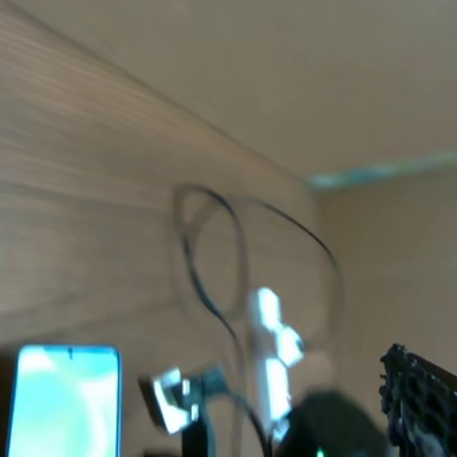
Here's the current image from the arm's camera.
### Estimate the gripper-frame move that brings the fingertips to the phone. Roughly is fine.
0.09 metres left, 0.21 metres down, 0.14 metres forward

